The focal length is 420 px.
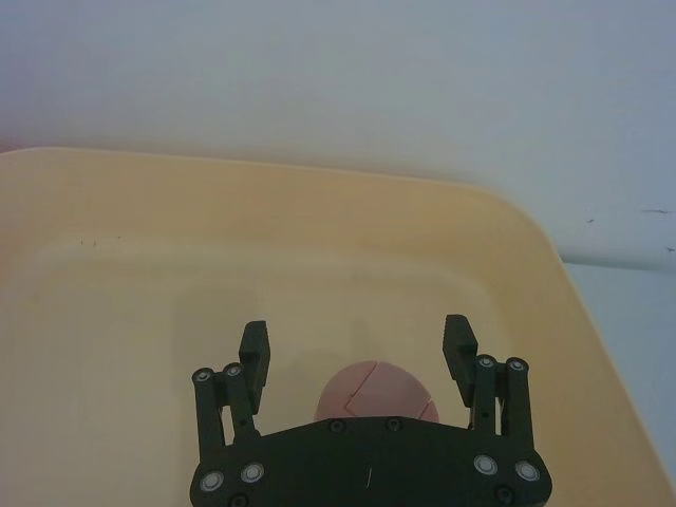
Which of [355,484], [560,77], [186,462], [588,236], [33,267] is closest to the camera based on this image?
[355,484]

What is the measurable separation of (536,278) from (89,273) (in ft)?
0.991

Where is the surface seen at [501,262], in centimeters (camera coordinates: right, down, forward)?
(11.5, 0.6, 29.6)

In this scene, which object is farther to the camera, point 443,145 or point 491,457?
point 443,145

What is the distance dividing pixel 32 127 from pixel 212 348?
192 millimetres

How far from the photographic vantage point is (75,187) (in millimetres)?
262

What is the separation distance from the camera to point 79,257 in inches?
11.25

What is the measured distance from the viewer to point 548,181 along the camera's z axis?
304 millimetres

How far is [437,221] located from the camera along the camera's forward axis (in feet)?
0.925

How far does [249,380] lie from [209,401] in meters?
0.014

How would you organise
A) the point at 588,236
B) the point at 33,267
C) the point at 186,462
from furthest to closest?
the point at 588,236 > the point at 33,267 > the point at 186,462

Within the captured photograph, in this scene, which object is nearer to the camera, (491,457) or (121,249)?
(491,457)

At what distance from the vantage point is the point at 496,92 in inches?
9.64

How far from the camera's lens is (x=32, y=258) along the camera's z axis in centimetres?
27.5

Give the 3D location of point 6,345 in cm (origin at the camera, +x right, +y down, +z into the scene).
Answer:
(-19.6, 5.5, 24.2)

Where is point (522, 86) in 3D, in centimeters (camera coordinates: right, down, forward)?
(10.7, -9.9, 24.2)

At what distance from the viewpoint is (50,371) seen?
0.237m

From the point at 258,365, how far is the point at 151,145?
20.0 centimetres

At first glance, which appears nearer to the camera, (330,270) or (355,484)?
(355,484)

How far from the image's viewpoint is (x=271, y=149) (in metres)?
0.280

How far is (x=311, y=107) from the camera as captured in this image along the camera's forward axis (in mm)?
256

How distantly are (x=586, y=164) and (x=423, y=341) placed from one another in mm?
172

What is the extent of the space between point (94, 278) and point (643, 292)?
1.479 ft
